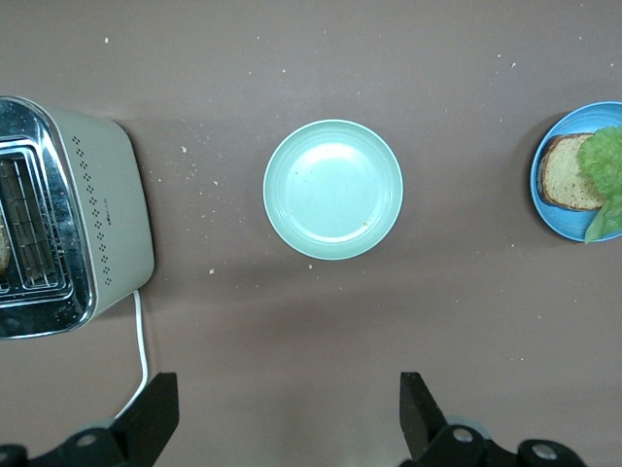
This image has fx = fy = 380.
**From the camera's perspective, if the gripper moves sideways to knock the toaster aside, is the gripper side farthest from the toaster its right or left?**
right

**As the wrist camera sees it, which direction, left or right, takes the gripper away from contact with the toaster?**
right

